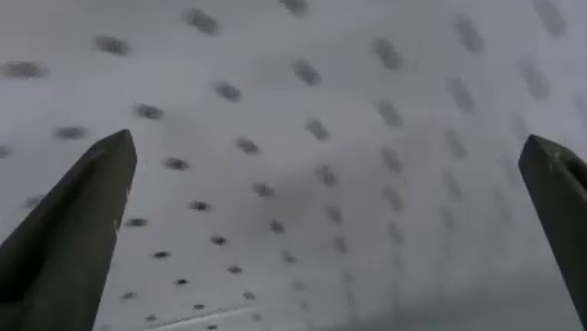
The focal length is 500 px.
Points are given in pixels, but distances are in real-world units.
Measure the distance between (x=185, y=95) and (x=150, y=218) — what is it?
6.6 cm

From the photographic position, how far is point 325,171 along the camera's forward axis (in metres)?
0.20

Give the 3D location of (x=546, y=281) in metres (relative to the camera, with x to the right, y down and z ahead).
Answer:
(0.138, 0.064, 0.272)

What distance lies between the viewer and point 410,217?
0.23 m

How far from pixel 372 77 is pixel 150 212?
4.22 inches

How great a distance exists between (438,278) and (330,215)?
80 millimetres

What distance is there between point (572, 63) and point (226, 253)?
16.2 centimetres

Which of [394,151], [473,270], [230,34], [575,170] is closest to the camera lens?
[575,170]

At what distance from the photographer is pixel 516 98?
18.6 centimetres

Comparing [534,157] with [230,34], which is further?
[230,34]

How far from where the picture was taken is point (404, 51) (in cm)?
17.0

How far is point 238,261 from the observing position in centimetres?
23.9

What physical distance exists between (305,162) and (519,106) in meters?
0.08

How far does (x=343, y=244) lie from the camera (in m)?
0.24

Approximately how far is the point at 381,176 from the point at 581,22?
8.9 cm

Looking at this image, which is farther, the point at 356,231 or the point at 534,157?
the point at 356,231

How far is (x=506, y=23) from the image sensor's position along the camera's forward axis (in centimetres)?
16.6

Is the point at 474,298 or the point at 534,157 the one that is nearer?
the point at 534,157

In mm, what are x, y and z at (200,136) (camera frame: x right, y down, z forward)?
(-35, -11, 186)

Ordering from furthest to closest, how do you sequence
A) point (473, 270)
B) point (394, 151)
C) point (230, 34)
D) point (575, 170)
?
point (473, 270) > point (394, 151) > point (230, 34) > point (575, 170)

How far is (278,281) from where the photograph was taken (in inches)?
9.95

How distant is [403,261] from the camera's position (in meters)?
0.25

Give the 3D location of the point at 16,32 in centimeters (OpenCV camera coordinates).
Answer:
(-8.4, -4.0, 15.1)
